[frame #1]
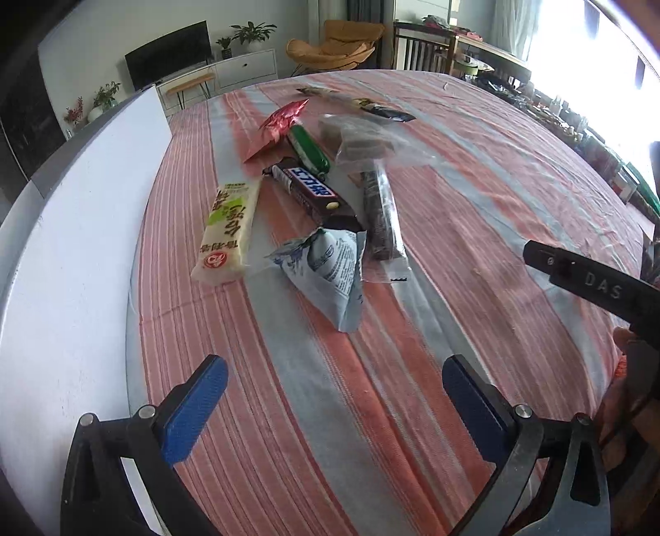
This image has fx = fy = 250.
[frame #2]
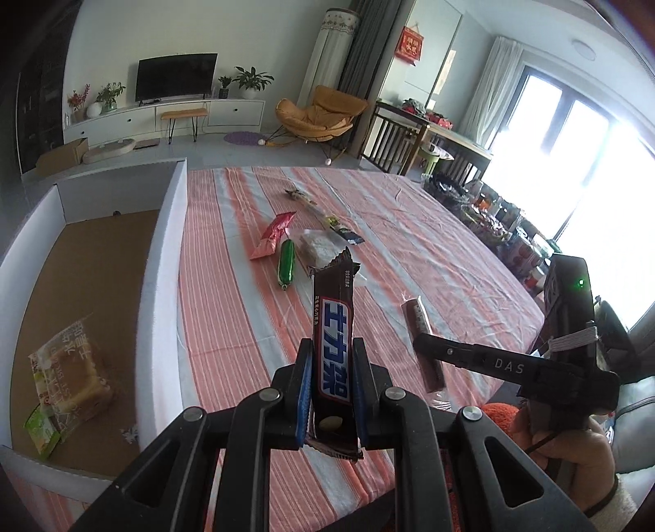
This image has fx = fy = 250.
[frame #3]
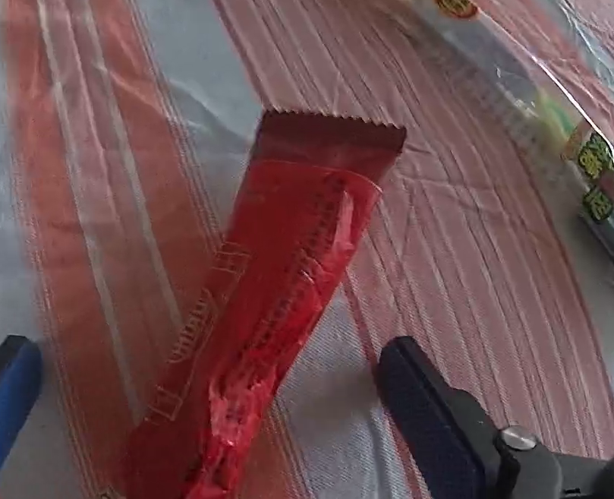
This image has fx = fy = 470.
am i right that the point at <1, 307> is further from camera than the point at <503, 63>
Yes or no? No.
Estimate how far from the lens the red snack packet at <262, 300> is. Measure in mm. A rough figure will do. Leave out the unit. 96
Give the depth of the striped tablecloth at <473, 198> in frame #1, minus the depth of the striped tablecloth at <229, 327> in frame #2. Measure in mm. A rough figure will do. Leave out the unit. -93
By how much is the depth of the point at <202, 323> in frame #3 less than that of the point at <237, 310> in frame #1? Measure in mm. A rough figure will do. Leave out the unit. 45
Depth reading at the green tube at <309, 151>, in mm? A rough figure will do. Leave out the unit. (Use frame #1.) 193
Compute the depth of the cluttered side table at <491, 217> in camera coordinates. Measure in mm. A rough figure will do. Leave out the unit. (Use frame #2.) 876
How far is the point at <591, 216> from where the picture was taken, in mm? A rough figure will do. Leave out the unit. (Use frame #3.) 143
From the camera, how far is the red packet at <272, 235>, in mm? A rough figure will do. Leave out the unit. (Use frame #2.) 386
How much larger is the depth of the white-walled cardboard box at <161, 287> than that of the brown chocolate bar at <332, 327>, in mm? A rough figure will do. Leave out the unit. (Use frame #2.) 93
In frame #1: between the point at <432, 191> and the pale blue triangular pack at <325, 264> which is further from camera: point at <432, 191>
